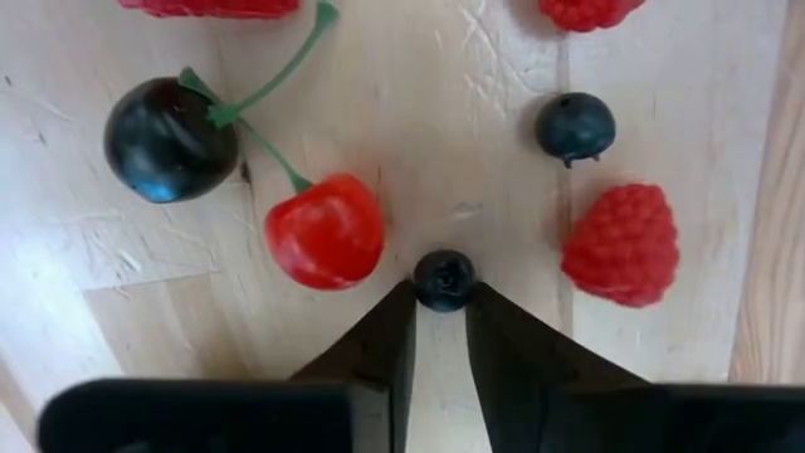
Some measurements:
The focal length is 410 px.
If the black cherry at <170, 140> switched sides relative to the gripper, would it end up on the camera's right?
yes

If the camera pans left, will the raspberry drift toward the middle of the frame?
no

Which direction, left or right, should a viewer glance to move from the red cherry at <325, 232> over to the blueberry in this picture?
right

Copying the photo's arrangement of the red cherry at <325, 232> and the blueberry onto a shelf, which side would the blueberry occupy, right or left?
right

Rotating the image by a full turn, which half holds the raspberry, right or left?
right

